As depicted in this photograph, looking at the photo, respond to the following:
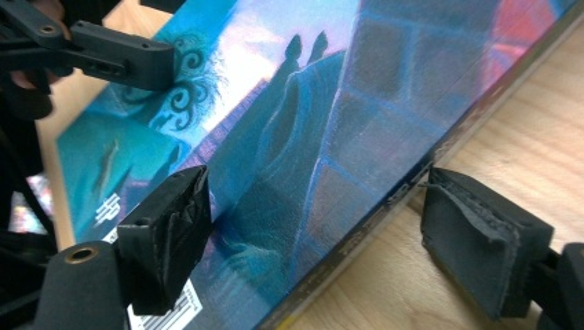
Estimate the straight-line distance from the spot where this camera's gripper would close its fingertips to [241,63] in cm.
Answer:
6.2

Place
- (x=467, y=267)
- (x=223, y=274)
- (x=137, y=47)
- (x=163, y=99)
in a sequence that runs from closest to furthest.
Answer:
(x=467, y=267) → (x=223, y=274) → (x=137, y=47) → (x=163, y=99)

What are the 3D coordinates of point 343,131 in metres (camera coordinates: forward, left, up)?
(0.092, -0.016, 0.010)

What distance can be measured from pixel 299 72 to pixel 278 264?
6.8 centimetres

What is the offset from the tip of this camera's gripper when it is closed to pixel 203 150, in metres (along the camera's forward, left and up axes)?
(0.014, 0.046, 0.013)

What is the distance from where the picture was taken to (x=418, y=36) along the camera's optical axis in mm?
93

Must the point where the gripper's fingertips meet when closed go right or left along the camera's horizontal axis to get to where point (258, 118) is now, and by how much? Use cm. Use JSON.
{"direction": "left", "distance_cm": 2.1}

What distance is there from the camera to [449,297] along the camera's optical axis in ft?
0.307

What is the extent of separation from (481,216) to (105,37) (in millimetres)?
155

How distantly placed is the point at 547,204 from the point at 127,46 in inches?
6.71

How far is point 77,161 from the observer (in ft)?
0.562

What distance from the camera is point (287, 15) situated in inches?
5.03

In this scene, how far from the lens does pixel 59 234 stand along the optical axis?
0.193 m

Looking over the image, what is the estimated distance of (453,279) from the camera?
0.313 feet

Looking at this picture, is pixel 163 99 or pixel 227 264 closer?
pixel 227 264

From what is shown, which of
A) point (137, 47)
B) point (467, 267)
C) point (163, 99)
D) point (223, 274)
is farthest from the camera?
point (163, 99)

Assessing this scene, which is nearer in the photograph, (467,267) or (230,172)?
(467,267)

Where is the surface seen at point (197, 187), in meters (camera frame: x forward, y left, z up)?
(0.086, 0.027, -0.007)

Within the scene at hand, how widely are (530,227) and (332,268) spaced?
64 mm

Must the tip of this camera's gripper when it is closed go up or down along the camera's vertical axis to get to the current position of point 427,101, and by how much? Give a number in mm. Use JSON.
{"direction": "up", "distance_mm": 25}

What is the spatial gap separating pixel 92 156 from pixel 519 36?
200 mm

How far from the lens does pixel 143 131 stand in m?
0.152

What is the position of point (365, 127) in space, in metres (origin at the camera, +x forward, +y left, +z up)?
(0.089, -0.022, 0.011)

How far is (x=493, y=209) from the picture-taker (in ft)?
0.211

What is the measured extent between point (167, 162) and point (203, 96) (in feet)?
0.111

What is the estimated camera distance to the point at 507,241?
2.37 inches

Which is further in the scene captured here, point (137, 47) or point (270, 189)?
point (137, 47)
